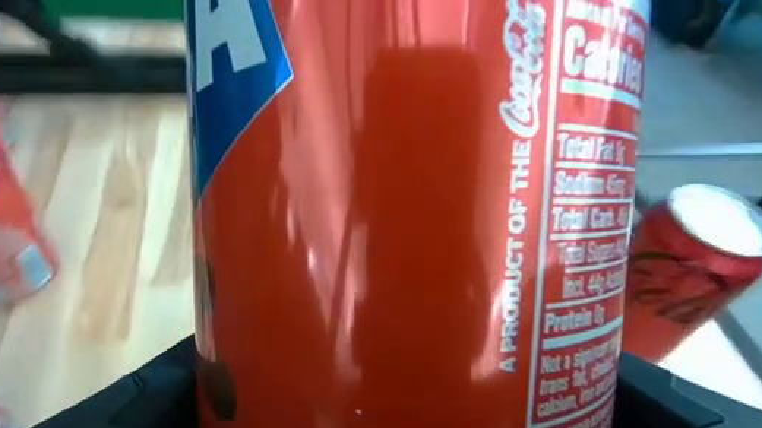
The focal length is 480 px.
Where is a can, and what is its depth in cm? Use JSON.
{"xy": [414, 126], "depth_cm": 5.4}
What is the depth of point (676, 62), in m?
2.837
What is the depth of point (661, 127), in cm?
230.1
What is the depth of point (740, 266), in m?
0.245
